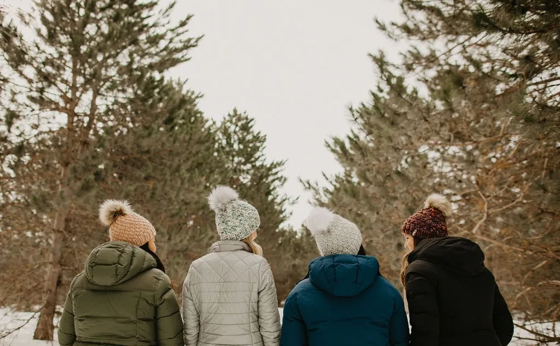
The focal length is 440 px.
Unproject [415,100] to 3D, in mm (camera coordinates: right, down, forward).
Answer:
(2238, -1194, 7199)

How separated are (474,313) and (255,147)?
21.1 m

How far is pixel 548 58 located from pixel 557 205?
1534 millimetres

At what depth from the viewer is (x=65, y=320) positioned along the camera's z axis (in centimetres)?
256

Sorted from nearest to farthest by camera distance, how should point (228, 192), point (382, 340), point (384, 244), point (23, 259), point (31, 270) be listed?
point (382, 340), point (228, 192), point (31, 270), point (23, 259), point (384, 244)

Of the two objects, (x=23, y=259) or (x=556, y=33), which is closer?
(x=556, y=33)

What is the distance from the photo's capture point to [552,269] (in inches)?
305

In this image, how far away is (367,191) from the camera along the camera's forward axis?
11.6 metres

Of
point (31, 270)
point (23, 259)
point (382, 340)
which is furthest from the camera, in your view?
point (23, 259)

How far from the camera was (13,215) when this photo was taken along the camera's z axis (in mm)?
7957

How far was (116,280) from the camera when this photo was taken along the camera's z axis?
2.38m

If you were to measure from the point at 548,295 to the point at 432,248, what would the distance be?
7.69 m

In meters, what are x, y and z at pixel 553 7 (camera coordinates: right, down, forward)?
(2.26, -1.37, 3.60)

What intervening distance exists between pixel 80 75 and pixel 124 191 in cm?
241

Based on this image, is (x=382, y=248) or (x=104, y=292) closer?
(x=104, y=292)

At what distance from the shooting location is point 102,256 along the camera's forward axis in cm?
239

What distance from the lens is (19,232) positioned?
8062mm

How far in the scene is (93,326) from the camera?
2.43 metres

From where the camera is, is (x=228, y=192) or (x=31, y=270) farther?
(x=31, y=270)

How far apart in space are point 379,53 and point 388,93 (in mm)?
692

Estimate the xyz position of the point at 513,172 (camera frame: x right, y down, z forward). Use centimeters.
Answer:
(366, -1, 681)

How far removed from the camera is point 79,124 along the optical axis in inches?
351

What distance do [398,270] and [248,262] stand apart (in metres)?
11.9
